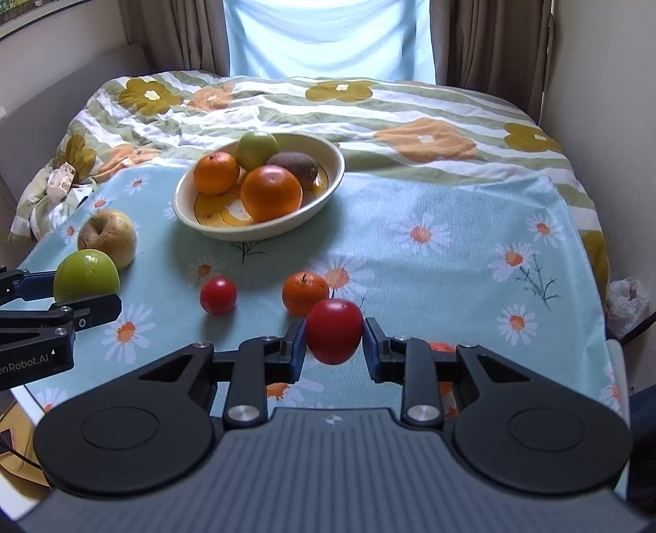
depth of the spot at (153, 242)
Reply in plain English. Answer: Its depth is about 319 mm.
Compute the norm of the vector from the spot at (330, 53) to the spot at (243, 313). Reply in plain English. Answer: 1579 mm or so.
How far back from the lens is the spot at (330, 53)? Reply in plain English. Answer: The depth is 1378 mm.
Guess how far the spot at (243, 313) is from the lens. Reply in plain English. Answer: Somewhere near 250 mm.
